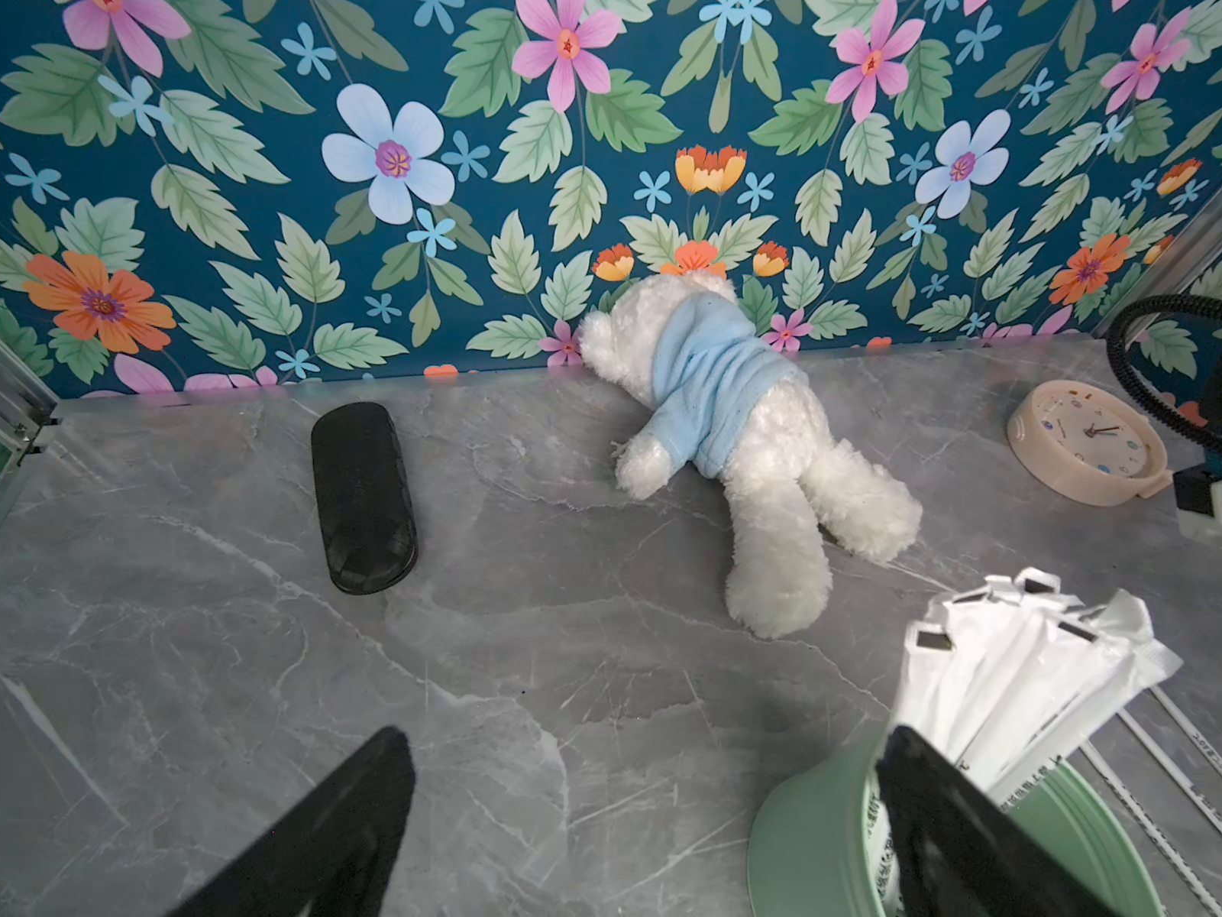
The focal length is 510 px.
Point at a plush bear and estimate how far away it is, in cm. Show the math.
Pixel: (737, 418)
Edges: (612, 311), (826, 561)
Size in the image = sqrt((826 - 612)^2 + (561 - 311)^2) = 329 px
True size: about 25.4 cm
Distance = focal length * true size / size in the image = 510 * 25.4 / 329 = 39.4 cm
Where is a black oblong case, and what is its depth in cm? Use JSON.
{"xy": [366, 507], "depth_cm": 37.1}
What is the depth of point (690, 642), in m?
0.372
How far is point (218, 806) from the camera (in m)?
0.288
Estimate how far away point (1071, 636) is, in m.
0.168
